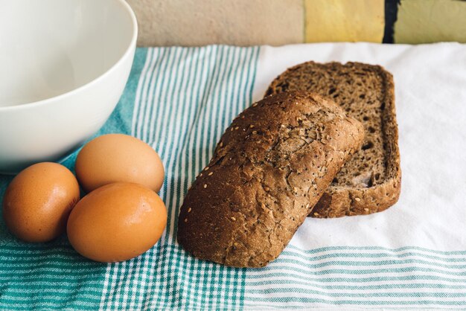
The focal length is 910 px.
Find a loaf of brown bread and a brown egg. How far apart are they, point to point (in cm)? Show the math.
Loaf of brown bread: at (266, 178), depth ≈ 52.8 cm
Brown egg: at (117, 222), depth ≈ 50.3 cm
Offset in the image plane ≈ 8.7 cm
Depth offset = 52.8 - 50.3 = 2.5 cm
Straight-line distance = √(offset in the image plane² + depth offset²) = √(8.7² + 2.5²) = 9.1 cm
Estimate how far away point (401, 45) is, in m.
0.700
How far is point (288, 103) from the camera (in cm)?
56.3
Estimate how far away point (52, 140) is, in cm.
55.8
